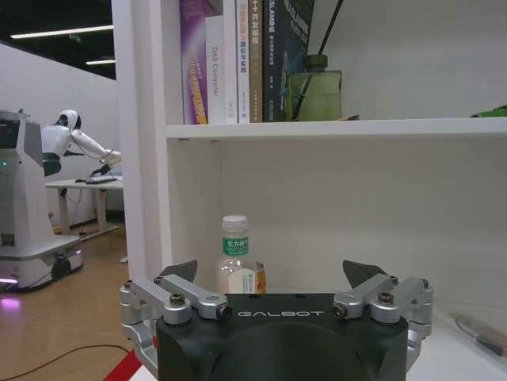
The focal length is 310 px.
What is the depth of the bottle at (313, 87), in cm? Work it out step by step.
Real size ~ 8.4 cm
Endpoints: (289, 87), (340, 88)
Apparent size = sqrt((340 - 289)**2 + (88 - 87)**2) = 51 px
Distance from the camera = focal length * real size / apparent size = 310 * 8.4 / 51 = 51.1 cm
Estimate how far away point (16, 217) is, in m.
2.316
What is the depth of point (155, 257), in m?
0.794
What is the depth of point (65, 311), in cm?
206.7
